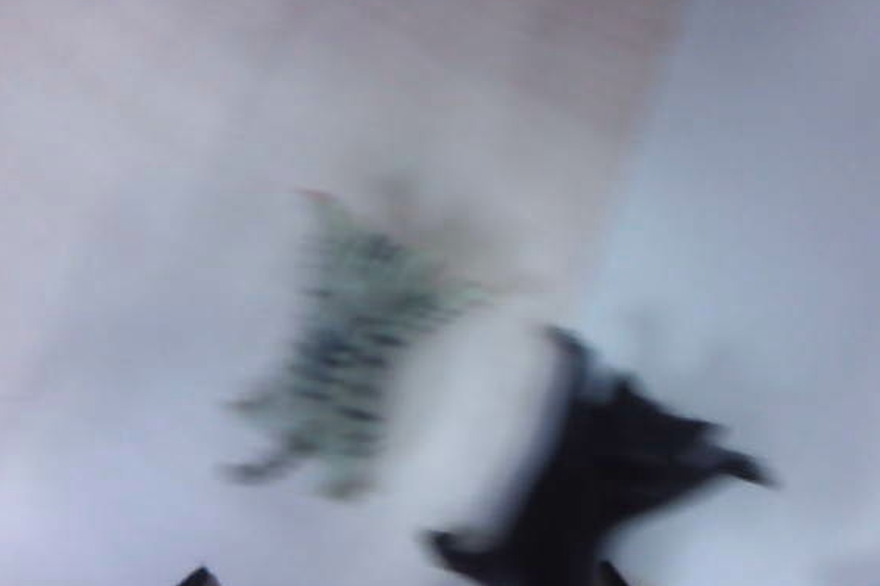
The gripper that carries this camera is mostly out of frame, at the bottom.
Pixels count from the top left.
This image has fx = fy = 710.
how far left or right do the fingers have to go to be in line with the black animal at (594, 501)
right by 3 centimeters
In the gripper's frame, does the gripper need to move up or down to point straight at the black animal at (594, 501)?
down
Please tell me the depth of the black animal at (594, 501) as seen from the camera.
approx. 13 centimeters
